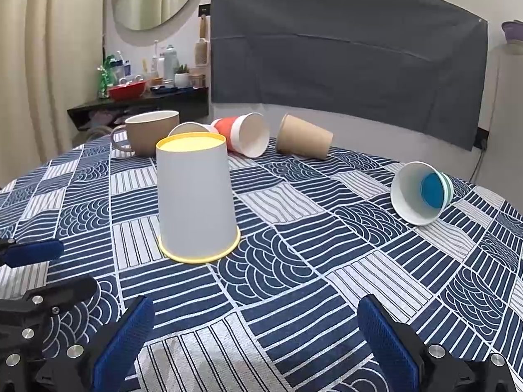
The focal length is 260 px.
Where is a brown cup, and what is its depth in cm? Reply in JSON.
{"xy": [305, 142], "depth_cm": 39.3}
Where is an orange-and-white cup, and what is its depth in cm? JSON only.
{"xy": [243, 133], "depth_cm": 38.0}
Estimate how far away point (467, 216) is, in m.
0.289
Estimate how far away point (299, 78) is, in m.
0.857
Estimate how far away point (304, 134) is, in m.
0.389
